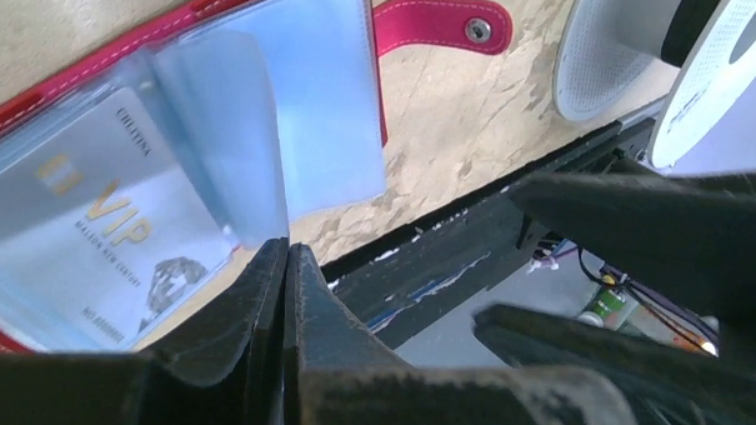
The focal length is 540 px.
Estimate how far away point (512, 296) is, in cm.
52.2
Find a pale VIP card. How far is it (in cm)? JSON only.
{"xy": [85, 226], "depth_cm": 15.0}
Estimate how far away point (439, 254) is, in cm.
34.9
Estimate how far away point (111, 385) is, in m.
0.032
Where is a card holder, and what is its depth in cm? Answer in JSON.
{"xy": [416, 20], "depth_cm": 19.9}
